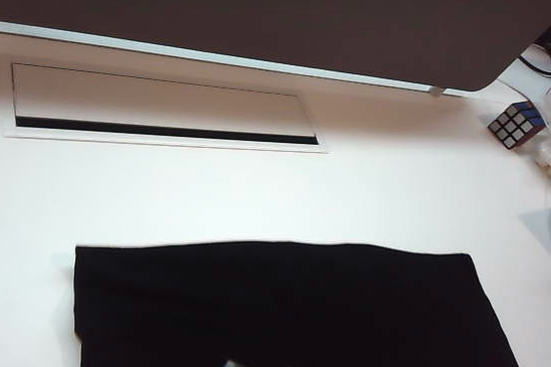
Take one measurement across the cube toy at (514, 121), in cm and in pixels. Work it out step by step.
Actual span: about 6.2 cm
Endpoints: (505, 110), (528, 138)
Span in the image = sqrt((528 - 505)^2 + (138 - 110)^2) = 36 px
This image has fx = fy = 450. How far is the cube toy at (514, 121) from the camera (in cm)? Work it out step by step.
Depth = focal length * actual span / span in the image = 450 * 6.2 / 36 = 77.5 cm
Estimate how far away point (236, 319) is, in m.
0.414
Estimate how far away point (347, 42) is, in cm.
64.1
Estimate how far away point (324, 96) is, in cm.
69.5
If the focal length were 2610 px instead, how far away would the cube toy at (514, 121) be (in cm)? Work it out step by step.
Depth = focal length * actual span / span in the image = 2610 * 6.2 / 36 = 449.5 cm
